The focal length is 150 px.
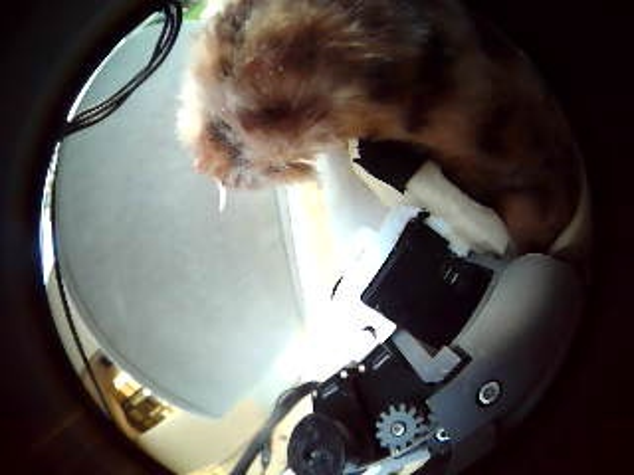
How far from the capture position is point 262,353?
0.114 m

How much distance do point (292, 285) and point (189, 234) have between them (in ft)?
0.351

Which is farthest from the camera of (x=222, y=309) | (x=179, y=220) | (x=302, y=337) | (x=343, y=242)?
(x=302, y=337)

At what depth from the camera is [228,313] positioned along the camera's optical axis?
0.085 m

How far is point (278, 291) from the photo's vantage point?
129mm

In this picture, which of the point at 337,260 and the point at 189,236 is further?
the point at 337,260

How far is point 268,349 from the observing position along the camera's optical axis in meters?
0.122

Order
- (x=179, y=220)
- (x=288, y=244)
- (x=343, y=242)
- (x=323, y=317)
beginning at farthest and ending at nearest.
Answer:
(x=323, y=317)
(x=288, y=244)
(x=343, y=242)
(x=179, y=220)

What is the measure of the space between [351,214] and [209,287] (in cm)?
10.1

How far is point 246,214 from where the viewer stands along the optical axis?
94mm

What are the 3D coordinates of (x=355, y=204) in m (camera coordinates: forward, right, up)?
(0.096, 0.027, 0.019)

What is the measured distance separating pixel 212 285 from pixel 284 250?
0.220 ft

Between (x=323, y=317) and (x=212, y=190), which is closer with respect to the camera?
(x=212, y=190)

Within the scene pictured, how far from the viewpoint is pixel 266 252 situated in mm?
113

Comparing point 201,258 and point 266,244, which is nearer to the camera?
point 201,258

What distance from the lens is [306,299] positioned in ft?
0.523

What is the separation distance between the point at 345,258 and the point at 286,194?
6.9cm

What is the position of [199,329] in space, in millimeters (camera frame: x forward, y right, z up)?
(66, -70, -58)

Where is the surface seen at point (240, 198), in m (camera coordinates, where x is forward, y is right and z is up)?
(0.089, -0.047, 0.022)

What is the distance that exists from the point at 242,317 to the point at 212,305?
0.094 ft

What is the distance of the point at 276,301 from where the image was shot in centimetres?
12.7

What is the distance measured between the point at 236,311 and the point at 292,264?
66 mm

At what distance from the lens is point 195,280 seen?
6.6cm
